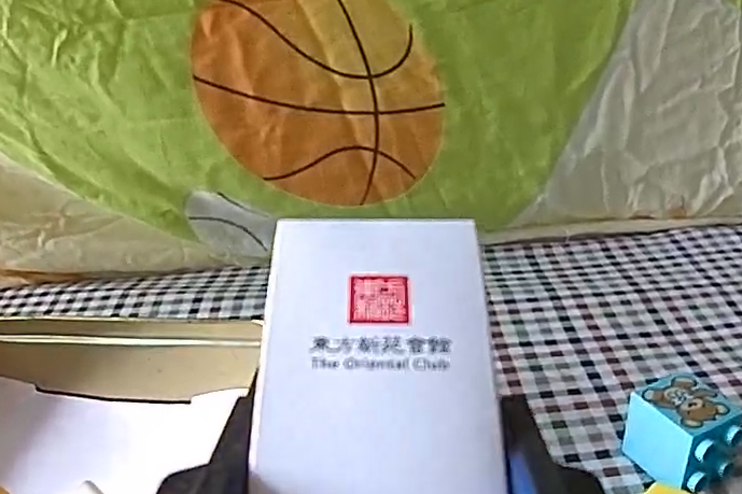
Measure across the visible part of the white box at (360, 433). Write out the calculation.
Actual size ~ 3.9 cm
Opposite edges: (253, 433), (500, 433)
Size in pixels = 500 - 253 = 247 px
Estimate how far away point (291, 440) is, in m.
0.099
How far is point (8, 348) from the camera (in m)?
0.304
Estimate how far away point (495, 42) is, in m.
0.400
